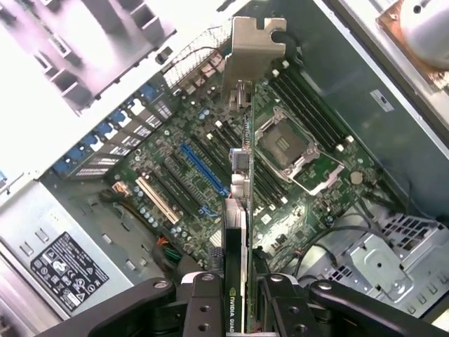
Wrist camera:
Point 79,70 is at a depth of 0.428 meters.
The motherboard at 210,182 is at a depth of 0.419 meters.
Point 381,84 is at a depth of 0.281 meters.
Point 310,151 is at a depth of 0.418 meters.
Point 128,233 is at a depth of 0.351 meters.
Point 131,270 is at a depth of 0.290 meters.
